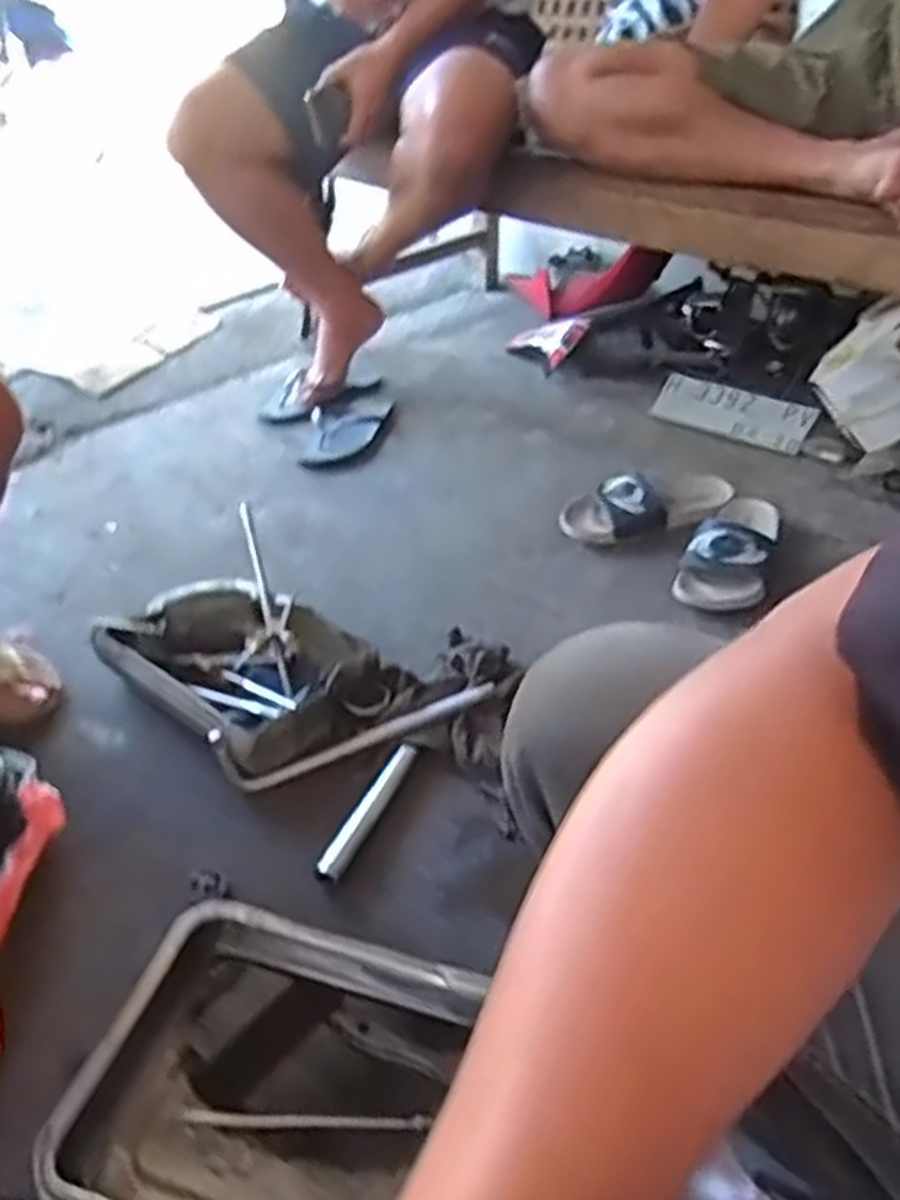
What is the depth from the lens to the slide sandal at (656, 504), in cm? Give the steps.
Edges: (558, 527), (729, 482)
Physical size across the view ≈ 26.3 cm
Size in pixels = √((729 − 558)² + (527 − 482)²) = 177 px
Focal length ≈ 930 px
Depth = focal length × physical size ÷ size in pixels = 930 × 26.3 ÷ 177 = 138.2 cm
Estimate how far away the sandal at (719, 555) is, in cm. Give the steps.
Edges: (742, 496), (714, 614)
Physical size across the view ≈ 16.6 cm
Size in pixels = √((742 − 714)² + (614 − 496)²) = 121 px
Depth = focal length × physical size ÷ size in pixels = 930 × 16.6 ÷ 121 = 127.6 cm
